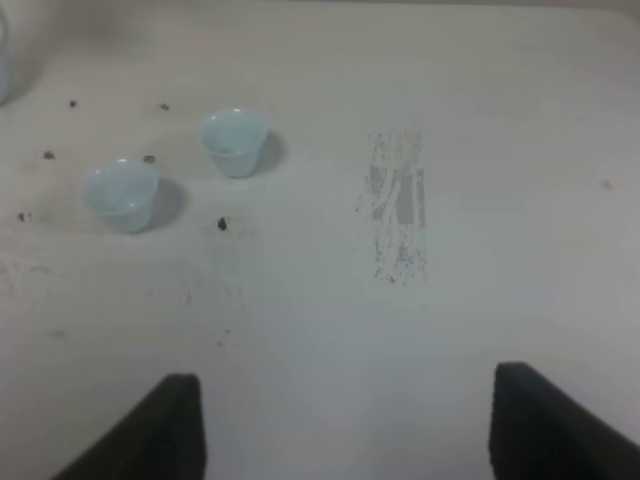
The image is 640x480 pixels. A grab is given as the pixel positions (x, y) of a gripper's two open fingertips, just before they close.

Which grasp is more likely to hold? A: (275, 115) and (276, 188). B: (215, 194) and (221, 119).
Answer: B

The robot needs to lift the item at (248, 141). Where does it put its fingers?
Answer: [[187, 154], [282, 146]]

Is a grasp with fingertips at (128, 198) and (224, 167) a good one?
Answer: No

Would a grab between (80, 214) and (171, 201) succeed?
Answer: Yes

